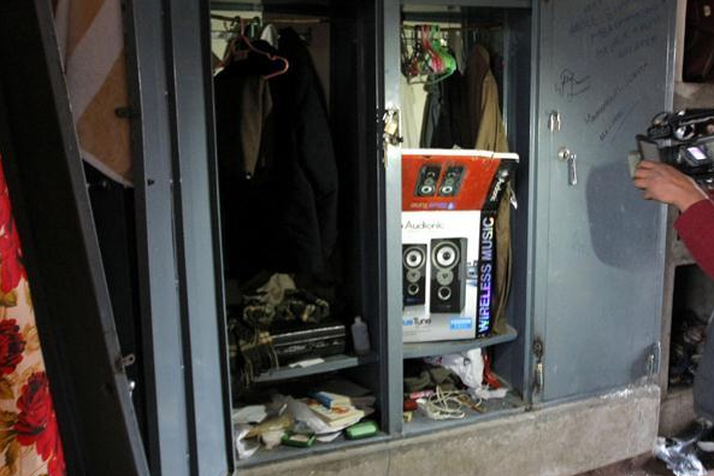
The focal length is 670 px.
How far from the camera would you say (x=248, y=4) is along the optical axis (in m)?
2.25

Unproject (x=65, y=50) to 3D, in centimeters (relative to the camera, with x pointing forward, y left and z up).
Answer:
(117, 49, 32)

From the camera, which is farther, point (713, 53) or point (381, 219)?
point (713, 53)

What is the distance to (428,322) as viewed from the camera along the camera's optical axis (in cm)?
232

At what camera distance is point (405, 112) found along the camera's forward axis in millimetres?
2445

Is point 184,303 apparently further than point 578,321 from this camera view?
No

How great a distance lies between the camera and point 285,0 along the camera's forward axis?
221cm

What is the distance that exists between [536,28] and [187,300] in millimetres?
1432

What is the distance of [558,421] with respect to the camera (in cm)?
238

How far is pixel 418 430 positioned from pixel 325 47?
1.37 meters

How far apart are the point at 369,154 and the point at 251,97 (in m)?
0.42

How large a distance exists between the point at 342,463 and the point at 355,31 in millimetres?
1357

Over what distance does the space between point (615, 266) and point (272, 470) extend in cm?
137

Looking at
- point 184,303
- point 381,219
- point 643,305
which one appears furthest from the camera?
point 643,305

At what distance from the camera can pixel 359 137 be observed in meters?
2.15

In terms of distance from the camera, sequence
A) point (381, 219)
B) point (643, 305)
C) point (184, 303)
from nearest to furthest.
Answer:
point (184, 303)
point (381, 219)
point (643, 305)

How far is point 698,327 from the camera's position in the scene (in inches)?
109

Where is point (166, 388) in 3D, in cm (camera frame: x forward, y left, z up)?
(137, 37, -30)

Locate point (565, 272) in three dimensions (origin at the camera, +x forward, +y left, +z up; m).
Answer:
(2.31, -0.73, -0.12)

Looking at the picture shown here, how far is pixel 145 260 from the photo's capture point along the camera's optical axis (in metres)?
1.25

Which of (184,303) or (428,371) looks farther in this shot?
(428,371)

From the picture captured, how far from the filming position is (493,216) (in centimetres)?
233

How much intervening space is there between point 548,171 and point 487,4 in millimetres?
584
